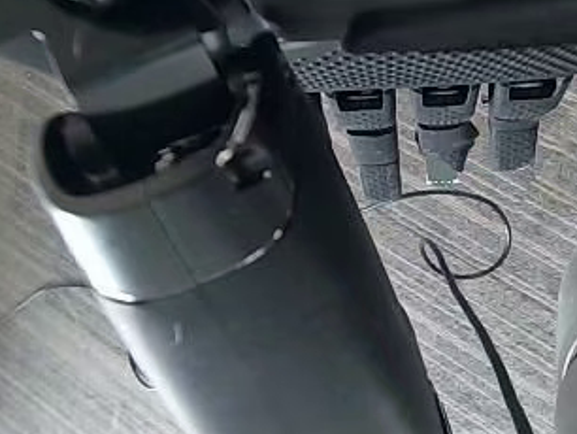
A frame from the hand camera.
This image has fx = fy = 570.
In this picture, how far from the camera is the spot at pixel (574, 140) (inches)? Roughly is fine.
23 inches
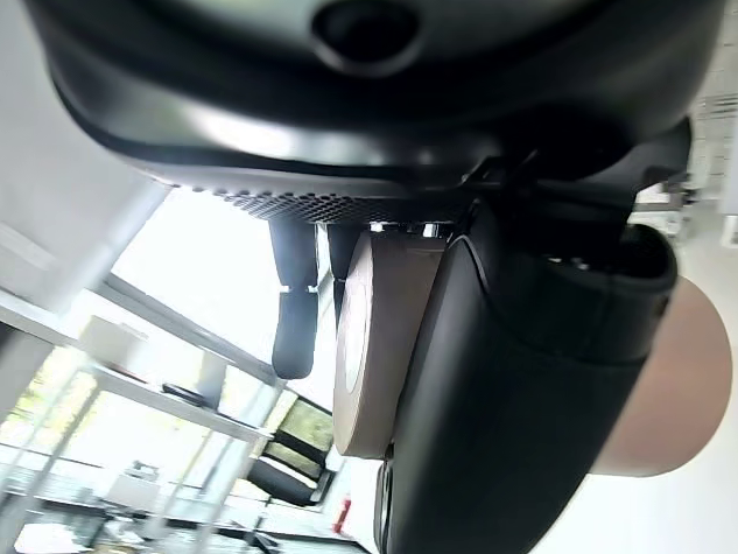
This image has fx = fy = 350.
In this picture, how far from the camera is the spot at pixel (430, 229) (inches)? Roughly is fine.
4 inches
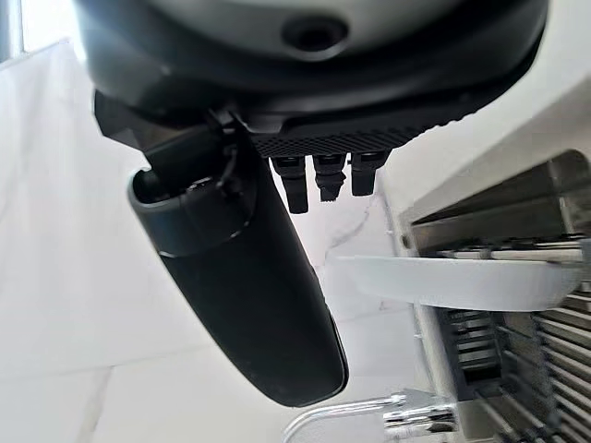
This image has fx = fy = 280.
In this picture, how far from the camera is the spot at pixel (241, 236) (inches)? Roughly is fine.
3 inches
